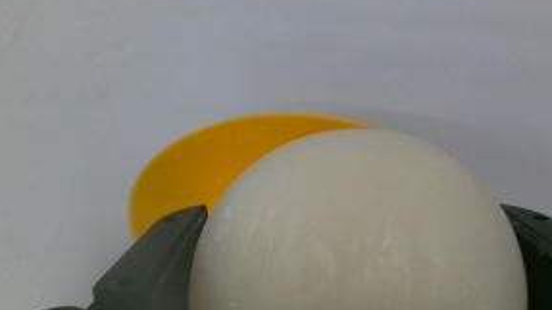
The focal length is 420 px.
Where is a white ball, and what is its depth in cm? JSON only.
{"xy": [356, 293], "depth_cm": 6.4}
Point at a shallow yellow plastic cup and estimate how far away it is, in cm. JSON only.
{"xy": [185, 180], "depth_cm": 15.8}
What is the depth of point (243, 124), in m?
0.152
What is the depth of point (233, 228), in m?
0.072
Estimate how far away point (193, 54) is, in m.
0.239
